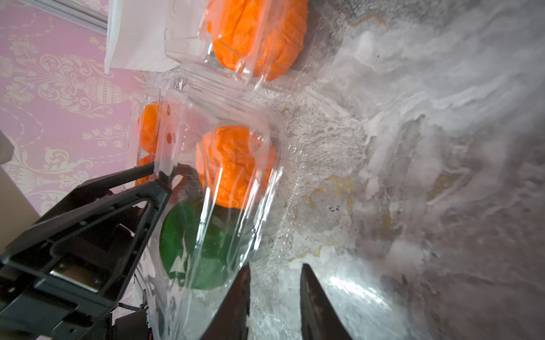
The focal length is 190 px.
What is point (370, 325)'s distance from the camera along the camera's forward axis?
0.101m

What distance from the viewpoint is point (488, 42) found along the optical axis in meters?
0.075

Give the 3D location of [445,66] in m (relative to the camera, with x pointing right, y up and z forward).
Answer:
(0.076, 0.041, 0.084)

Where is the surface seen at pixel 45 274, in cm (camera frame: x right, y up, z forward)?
(-13.0, -5.7, 10.9)

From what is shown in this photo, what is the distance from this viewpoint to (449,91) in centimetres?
8.2

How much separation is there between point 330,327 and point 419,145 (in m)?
0.081

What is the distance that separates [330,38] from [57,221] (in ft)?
0.661

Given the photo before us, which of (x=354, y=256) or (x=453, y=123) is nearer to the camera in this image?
(x=453, y=123)

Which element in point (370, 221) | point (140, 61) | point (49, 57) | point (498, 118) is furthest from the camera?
point (49, 57)

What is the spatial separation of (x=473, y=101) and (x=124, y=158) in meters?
0.825

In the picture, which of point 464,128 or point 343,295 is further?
point 343,295

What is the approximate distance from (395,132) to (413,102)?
0.58 inches

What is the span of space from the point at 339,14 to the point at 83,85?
31.60 inches

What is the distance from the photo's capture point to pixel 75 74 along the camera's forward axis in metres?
0.583

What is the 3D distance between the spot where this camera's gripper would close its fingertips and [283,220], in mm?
57

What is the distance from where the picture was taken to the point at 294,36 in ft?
0.392

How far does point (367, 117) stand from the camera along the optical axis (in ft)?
0.352

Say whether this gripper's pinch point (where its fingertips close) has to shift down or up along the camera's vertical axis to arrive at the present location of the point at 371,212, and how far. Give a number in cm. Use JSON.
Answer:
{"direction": "up", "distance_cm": 2.8}

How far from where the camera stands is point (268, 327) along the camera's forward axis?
0.157 m

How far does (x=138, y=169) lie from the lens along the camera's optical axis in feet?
0.581

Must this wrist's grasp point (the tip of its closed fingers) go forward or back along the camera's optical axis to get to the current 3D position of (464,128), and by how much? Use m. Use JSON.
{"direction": "back", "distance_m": 0.017}

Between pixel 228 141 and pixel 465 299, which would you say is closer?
pixel 465 299

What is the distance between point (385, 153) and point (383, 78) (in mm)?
38

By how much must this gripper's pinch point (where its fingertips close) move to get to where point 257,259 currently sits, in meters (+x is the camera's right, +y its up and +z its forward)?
(-0.014, -0.026, 0.076)

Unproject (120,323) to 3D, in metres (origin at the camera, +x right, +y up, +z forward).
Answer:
(-0.297, -0.286, 0.374)

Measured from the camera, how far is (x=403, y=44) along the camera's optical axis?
0.314 feet

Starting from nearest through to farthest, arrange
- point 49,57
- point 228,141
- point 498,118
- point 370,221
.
point 498,118, point 370,221, point 228,141, point 49,57
